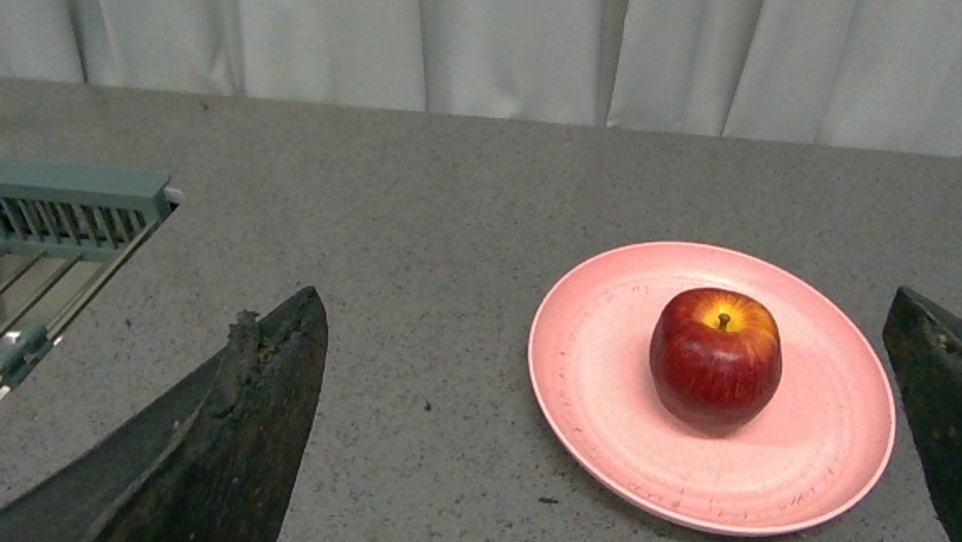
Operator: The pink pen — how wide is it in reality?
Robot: no pink pen in view
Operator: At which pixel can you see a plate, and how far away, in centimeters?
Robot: [589, 379], 43.5 cm
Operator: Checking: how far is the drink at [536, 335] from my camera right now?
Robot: no drink in this image
